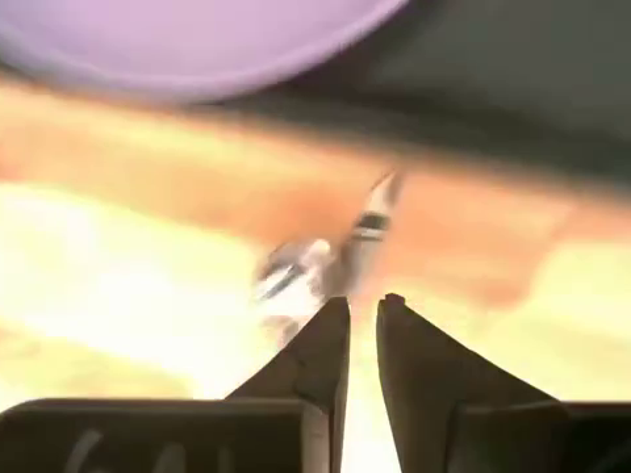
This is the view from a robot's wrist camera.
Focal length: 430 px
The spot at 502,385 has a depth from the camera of 6 centimeters.
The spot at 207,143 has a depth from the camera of 18 centimeters.
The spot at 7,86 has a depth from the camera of 20 centimeters.
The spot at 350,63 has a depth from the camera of 16 centimeters.
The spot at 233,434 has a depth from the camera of 4 centimeters.
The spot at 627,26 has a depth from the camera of 13 centimeters.
